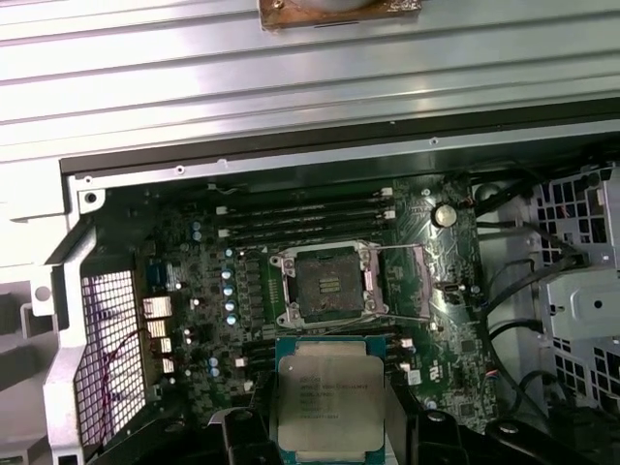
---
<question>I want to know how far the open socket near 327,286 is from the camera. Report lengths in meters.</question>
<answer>0.352 meters</answer>
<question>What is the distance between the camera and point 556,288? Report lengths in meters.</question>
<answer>0.275 meters</answer>
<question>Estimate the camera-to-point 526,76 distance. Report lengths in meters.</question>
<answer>0.375 meters</answer>
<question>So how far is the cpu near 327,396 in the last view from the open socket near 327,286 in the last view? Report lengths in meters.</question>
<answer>0.201 meters</answer>
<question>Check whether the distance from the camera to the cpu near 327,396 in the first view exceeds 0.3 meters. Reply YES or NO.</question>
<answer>NO</answer>
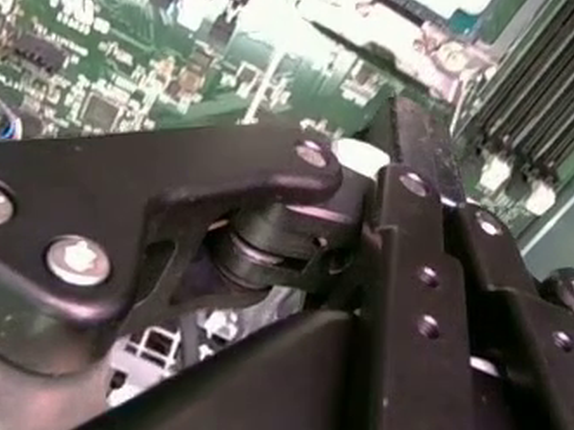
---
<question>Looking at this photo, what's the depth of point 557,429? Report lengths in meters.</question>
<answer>0.079 meters</answer>
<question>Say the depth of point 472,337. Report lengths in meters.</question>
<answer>0.108 meters</answer>
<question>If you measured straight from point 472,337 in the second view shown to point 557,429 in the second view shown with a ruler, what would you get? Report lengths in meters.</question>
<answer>0.029 meters</answer>
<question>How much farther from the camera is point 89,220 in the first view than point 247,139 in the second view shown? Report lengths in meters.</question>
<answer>0.102 meters</answer>
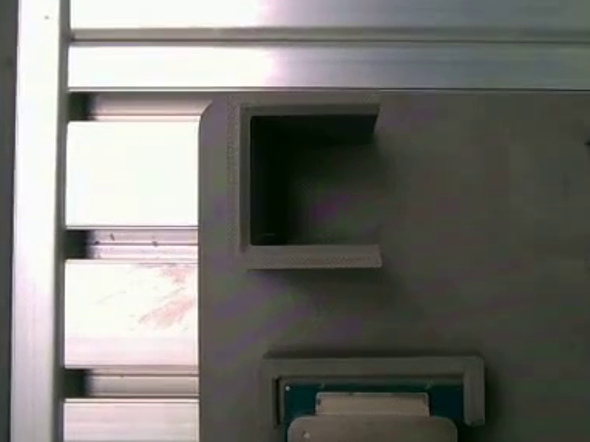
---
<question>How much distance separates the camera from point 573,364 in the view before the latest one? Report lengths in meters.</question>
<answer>0.091 meters</answer>
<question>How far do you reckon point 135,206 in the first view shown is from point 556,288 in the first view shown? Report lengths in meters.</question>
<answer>0.308 meters</answer>
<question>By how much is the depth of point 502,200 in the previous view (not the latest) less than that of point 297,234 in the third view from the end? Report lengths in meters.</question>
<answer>0.094 meters</answer>
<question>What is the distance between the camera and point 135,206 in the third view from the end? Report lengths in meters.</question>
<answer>0.271 meters</answer>
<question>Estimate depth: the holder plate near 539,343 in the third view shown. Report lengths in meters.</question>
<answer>0.164 meters</answer>
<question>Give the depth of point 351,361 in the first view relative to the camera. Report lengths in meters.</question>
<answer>0.154 meters</answer>
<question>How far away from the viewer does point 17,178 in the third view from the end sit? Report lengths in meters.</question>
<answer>0.204 meters</answer>
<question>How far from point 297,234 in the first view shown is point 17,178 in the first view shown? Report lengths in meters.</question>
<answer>0.211 meters</answer>
